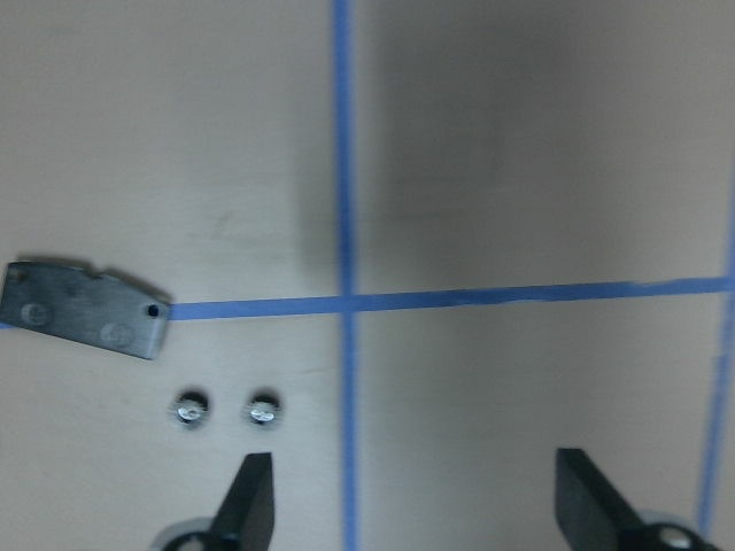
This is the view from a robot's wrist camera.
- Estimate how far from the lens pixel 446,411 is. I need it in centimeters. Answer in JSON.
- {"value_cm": 33.6}
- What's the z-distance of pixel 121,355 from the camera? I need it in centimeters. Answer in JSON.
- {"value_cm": 31.4}
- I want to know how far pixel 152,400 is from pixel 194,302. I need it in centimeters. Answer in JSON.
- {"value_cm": 6.6}
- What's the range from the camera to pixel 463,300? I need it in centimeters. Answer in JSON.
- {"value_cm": 32.2}
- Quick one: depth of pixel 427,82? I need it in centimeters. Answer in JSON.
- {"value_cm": 29.6}
